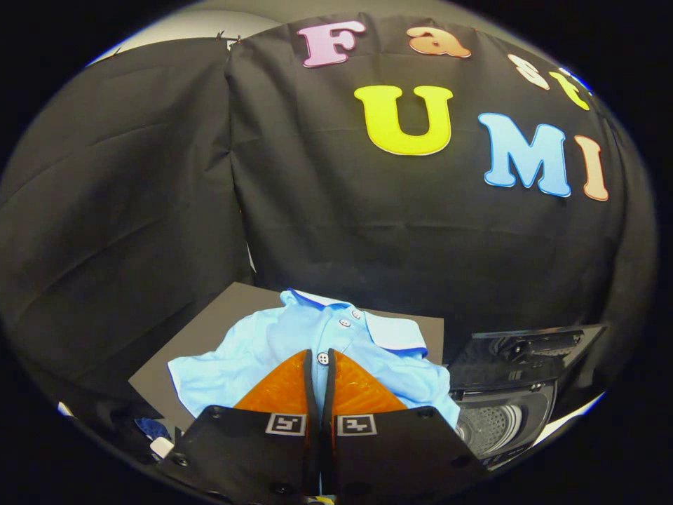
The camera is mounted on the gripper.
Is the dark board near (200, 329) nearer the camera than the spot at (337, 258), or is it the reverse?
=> The dark board near (200, 329).
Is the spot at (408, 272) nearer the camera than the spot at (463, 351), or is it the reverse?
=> The spot at (463, 351).
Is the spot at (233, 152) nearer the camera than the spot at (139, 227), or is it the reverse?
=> The spot at (139, 227).
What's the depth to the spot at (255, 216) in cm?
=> 82.7cm.
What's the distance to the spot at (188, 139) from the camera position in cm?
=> 58.7cm.
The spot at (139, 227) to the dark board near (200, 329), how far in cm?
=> 51.8cm.
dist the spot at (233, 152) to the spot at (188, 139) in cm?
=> 19.4cm.
